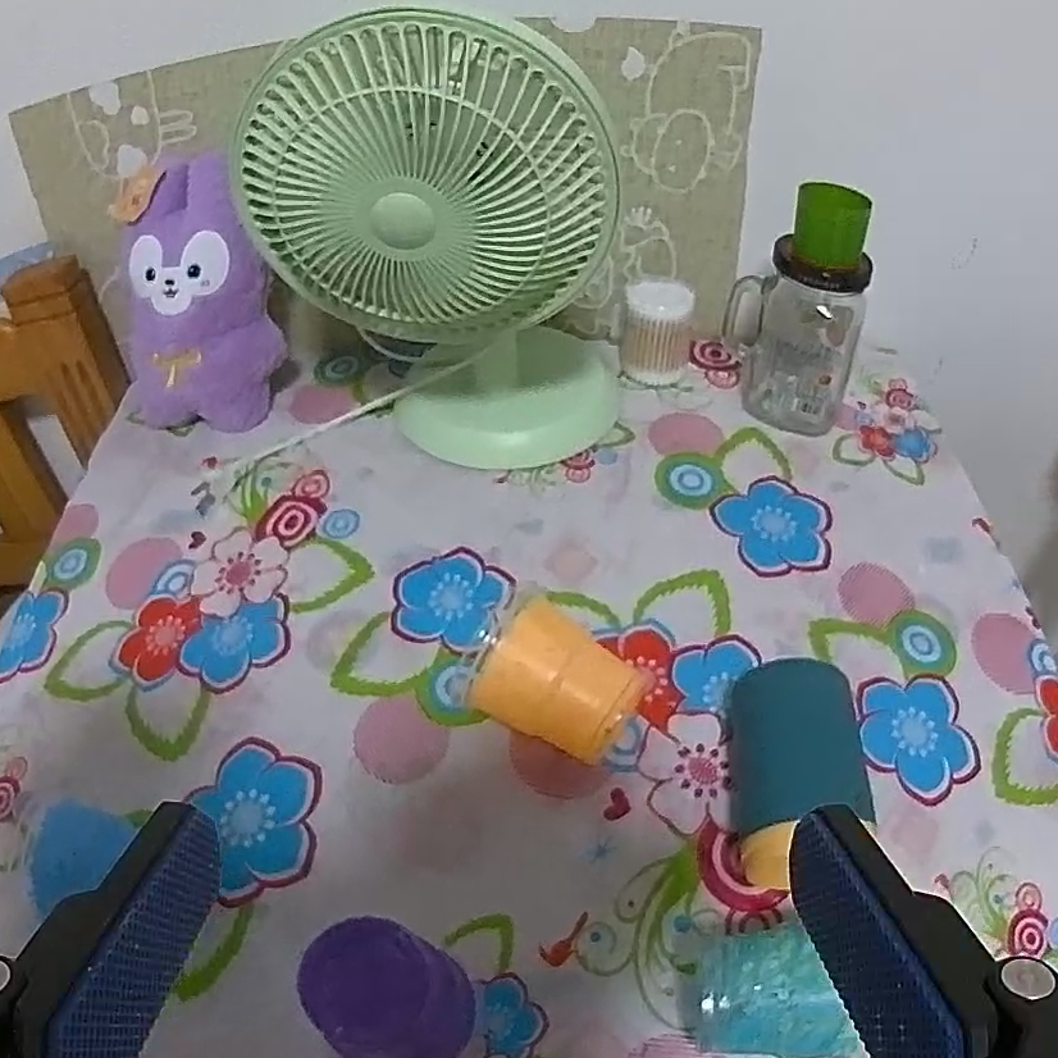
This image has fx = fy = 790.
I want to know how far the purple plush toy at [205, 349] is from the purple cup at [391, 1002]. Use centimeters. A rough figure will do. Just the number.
48

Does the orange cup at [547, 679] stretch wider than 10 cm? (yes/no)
No.

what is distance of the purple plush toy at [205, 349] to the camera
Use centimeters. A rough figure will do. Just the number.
55

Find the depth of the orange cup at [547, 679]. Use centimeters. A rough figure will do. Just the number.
38

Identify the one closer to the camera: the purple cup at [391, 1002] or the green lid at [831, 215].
purple cup

